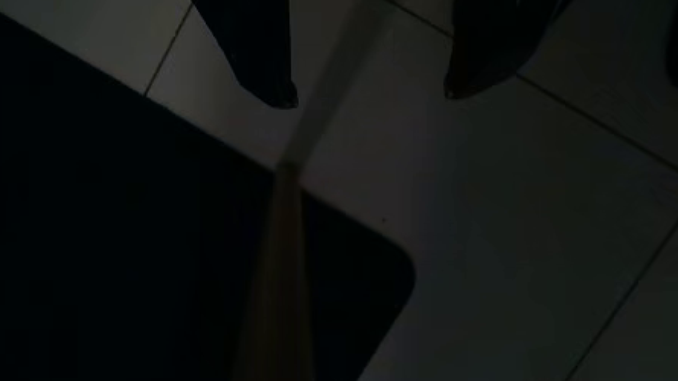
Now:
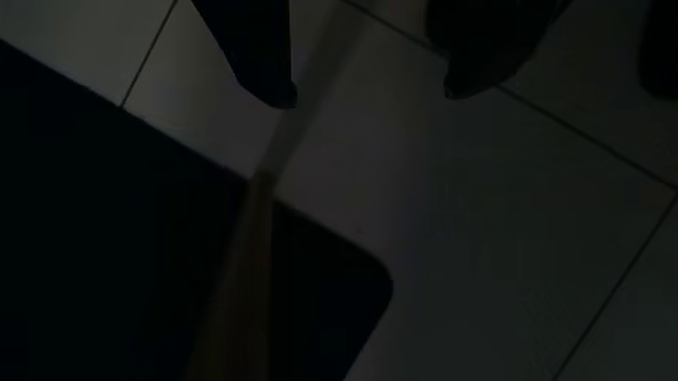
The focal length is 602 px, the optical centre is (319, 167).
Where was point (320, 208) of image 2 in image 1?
[344, 198]
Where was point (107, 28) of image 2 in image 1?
[130, 15]
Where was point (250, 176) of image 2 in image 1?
[274, 166]
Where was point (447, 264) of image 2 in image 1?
[469, 255]
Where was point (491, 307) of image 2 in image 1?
[512, 297]
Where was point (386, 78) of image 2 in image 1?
[412, 69]
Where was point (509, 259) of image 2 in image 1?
[531, 251]
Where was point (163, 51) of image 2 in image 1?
[187, 39]
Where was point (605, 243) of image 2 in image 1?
[627, 235]
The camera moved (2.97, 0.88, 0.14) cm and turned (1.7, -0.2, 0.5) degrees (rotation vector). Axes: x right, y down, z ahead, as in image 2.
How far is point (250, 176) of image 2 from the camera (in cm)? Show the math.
Match in image 1: (274, 166)
Lens distortion: small
With the camera's turn undone = (274, 166) rotated by (-1.7, 0.2, -0.5) degrees = (276, 184)
Shift in x = 276 − 250 = 26 px
Pixels from centre = 276 − 319 = -43 px
Depth = (focal length × move right − pixels from centre × move ahead) ÷ shift = (602 × 2.97 − (-43) × 0.14) ÷ 26 = (1787.94 − (-6.02)) ÷ 26 = 1793.96 ÷ 26 = 69.0 cm
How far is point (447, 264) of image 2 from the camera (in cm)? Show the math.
Match in image 1: (469, 255)
Lens distortion: small
With the camera's turn undone = (469, 255) rotated by (-1.7, 0.2, -0.5) degrees = (473, 272)
Shift in x = 473 − 447 = 26 px
Pixels from centre = 473 − 319 = 154 px
Depth = (focal length × move right − pixels from centre × move ahead) ÷ shift = (602 × 2.97 − 154 × 0.14) ÷ 26 = (1787.94 − 21.56) ÷ 26 = 1766.38 ÷ 26 = 67.9 cm
